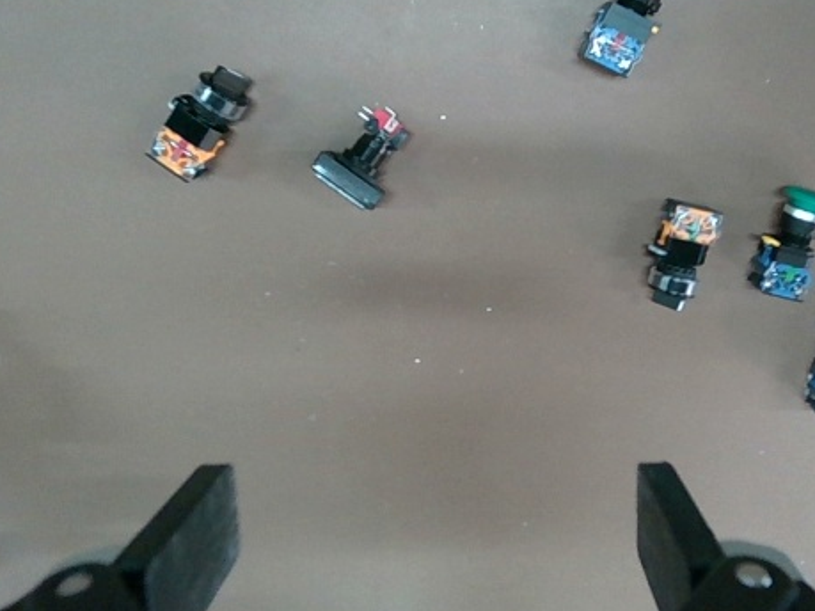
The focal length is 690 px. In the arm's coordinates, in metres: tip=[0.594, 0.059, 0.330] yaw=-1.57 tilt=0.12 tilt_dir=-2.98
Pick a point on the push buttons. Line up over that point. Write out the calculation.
Push buttons: pixel (792, 242)
Spot straight below the gripper: (452, 211)
Offset right in the image ≈ 0.244 m
Offset up in the image ≈ -0.025 m
Image right, in the arm's axes = (cos(yaw), sin(yaw)) = (cos(-1.57), sin(-1.57)) = (0.001, -1.000)
Image up, in the arm's axes = (-sin(yaw), cos(yaw)) = (1.000, 0.001)
Move = offset right × image right + offset up × image up = 0.244 × (0.001, -1.000) + (-0.025) × (1.000, 0.001) = (-0.025, -0.244) m
Target = tip + move = (0.594, 0.059) + (-0.025, -0.244) = (0.569, -0.185) m
Length of the move = √((-0.025)² + (-0.244)²) = 0.245 m
Lined up to begin with (within 0.02 m)? 0.245 ≥ 0.02, so no
